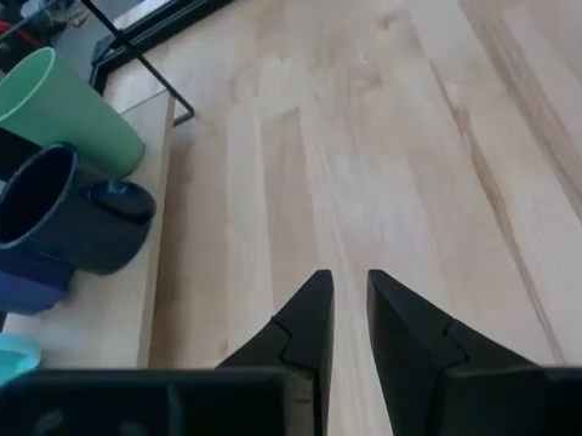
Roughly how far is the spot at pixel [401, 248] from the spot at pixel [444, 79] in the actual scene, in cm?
16.9
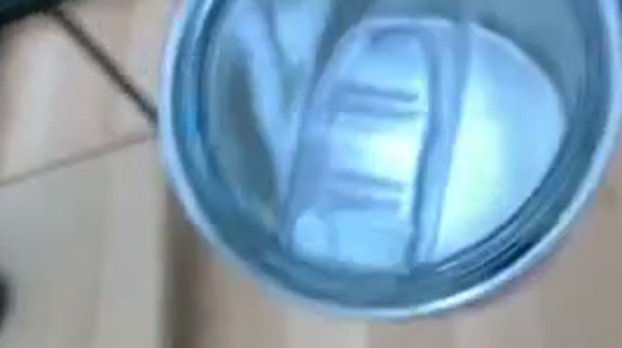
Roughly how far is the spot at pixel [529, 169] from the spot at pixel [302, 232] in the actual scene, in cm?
4.7
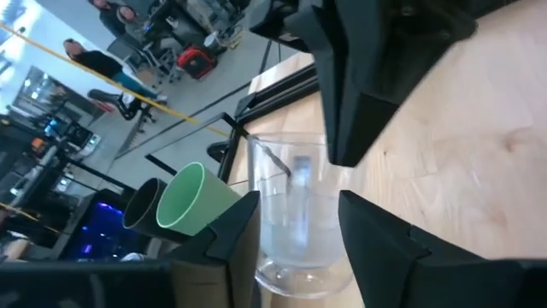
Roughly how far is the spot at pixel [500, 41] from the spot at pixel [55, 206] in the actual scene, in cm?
295.5
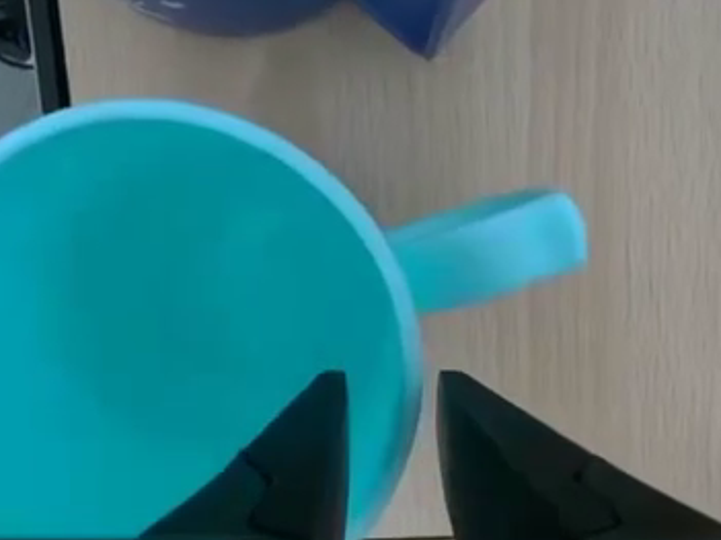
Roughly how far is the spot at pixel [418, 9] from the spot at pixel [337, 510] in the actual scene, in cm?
9.5
